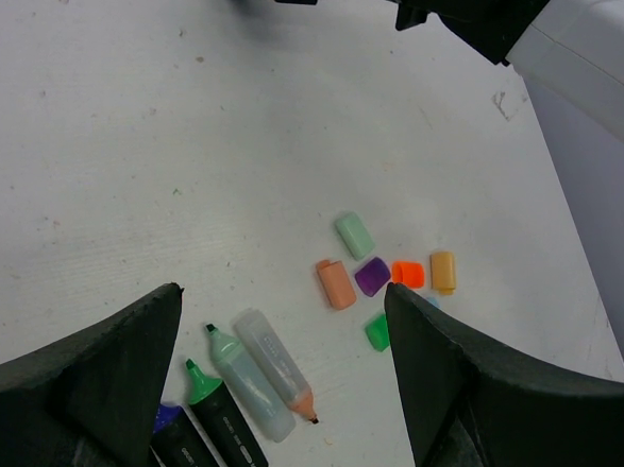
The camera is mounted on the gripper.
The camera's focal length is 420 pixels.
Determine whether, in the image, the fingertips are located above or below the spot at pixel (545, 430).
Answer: The fingertips appear above the spot at pixel (545, 430) in the image.
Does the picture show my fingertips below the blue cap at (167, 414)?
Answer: No.
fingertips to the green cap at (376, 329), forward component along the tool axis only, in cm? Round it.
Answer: That'd be 10 cm.
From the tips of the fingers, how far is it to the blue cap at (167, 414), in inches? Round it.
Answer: 7 in away.
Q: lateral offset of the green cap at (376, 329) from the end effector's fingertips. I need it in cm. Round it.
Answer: That's 7 cm to the right.
